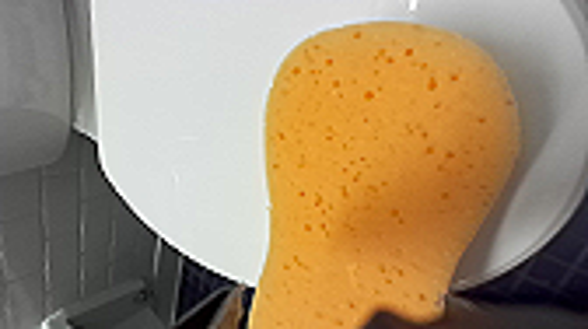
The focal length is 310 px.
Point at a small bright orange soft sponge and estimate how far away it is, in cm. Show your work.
Pixel: (393, 120)
Edges: (266, 170), (499, 189)
Span in the image = √((499 − 266)² + (189 − 170)²) = 234 px
Real span ≈ 10.7 cm
Distance = focal length × real span / span in the image = 310 × 10.7 / 234 = 14.2 cm
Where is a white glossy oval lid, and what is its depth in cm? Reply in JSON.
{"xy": [190, 54], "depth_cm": 28.1}
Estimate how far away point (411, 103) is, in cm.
12.6
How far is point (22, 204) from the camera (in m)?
0.611
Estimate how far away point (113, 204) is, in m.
0.786
